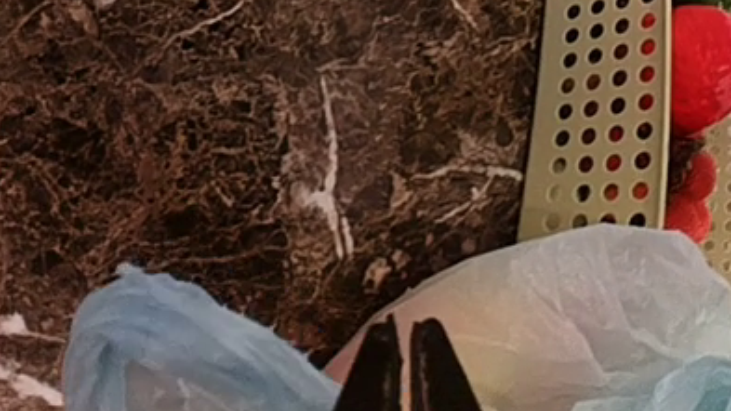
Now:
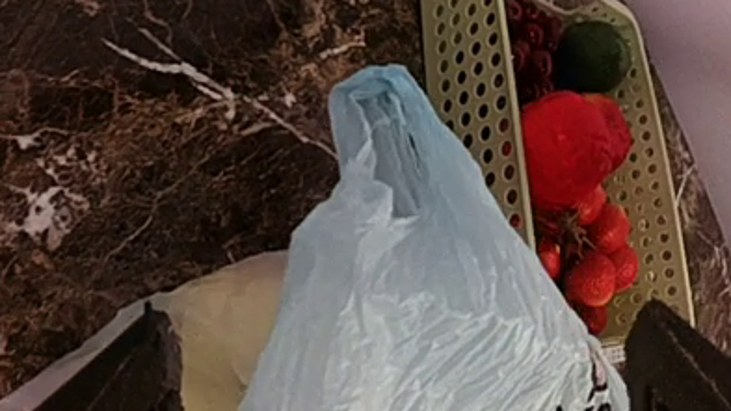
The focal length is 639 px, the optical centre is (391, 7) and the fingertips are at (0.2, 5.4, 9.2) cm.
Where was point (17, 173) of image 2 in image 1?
out of view
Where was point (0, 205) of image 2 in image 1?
out of view
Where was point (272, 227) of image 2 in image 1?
[376, 64]
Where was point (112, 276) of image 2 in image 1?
[172, 67]
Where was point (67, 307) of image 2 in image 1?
[100, 95]
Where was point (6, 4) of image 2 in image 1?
out of view
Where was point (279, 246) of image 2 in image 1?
[380, 90]
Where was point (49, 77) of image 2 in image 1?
out of view
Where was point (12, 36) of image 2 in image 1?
out of view
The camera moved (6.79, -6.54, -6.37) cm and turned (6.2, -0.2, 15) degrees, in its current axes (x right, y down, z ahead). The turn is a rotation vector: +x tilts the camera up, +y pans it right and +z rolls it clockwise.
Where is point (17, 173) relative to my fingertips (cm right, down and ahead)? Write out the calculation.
In image 1: out of view, so can't triangulate
Depth ~ 24.4 cm
Right of the camera ~ -16.6 cm
Down from the camera ~ 7.4 cm
From the fingertips = (right, down, depth) - fingertips = (-16.6, 7.4, 24.4) - (0.2, 5.4, 9.2) = (-16.8, 2.0, 15.2) cm
Between the fingers? no
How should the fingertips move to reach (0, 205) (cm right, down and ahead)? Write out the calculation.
In image 1: out of view, so can't triangulate
Depth ~ 23.3 cm
Right of the camera ~ -17.0 cm
Down from the camera ~ 8.6 cm
From the fingertips = (right, down, depth) - fingertips = (-17.0, 8.6, 23.3) - (0.2, 5.4, 9.2) = (-17.2, 3.2, 14.1) cm
Between the fingers? no
